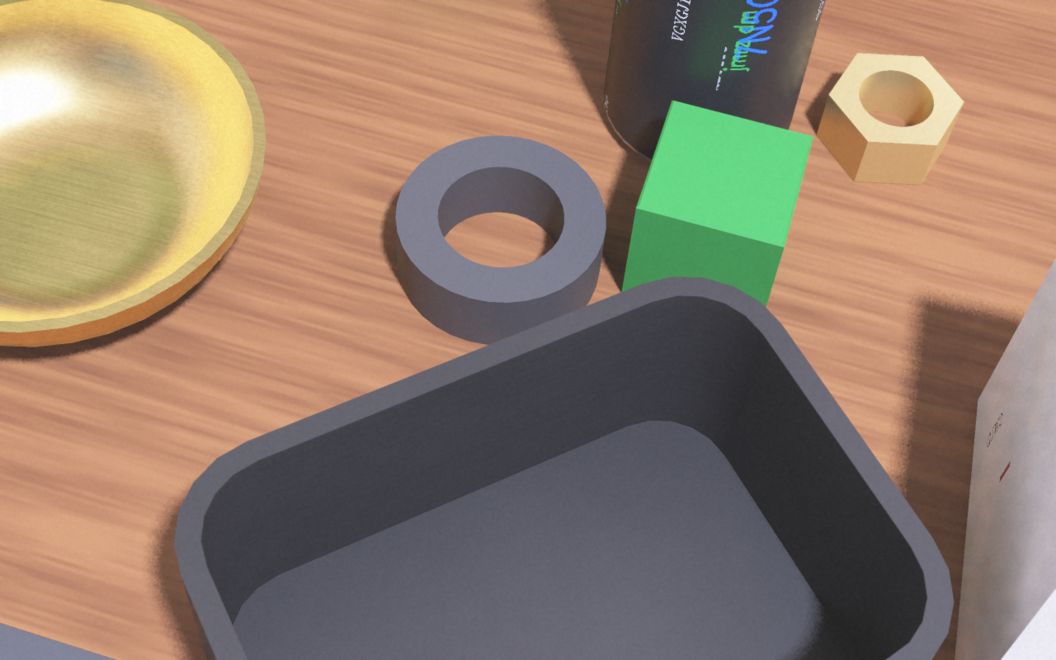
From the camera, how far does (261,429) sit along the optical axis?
1.268ft

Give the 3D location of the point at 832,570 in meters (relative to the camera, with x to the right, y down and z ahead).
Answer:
(0.067, 0.053, 0.352)

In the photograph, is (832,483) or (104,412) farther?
(104,412)

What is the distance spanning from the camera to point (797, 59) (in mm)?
407

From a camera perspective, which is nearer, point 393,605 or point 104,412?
point 393,605

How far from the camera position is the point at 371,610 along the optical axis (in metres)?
0.359

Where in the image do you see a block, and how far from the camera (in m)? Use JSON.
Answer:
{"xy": [717, 201], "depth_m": 0.386}

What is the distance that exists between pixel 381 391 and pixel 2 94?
16.6cm

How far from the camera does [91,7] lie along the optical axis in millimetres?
422

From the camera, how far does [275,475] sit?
32.6 cm

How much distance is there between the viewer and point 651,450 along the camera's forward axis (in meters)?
0.385

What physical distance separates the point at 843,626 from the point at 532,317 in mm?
105

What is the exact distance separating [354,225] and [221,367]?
0.179ft

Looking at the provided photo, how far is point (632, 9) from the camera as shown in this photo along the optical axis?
0.401m

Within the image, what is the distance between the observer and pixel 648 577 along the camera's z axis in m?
0.366

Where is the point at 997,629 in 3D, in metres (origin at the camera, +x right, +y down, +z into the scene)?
(0.097, 0.062, 0.328)

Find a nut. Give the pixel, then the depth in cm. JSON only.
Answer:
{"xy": [898, 97], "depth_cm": 44.8}

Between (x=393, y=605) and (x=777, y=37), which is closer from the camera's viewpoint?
(x=393, y=605)

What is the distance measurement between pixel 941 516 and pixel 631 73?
0.137 m
